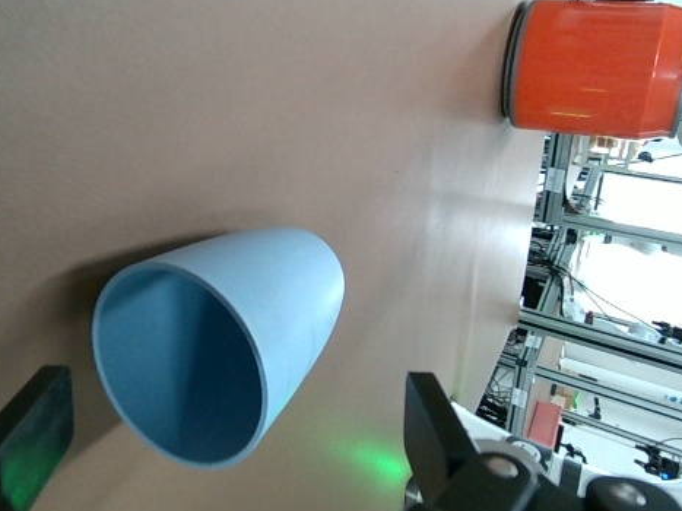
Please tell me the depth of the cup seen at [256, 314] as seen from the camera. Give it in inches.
7.4 in.
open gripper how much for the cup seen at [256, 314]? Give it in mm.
75 mm.
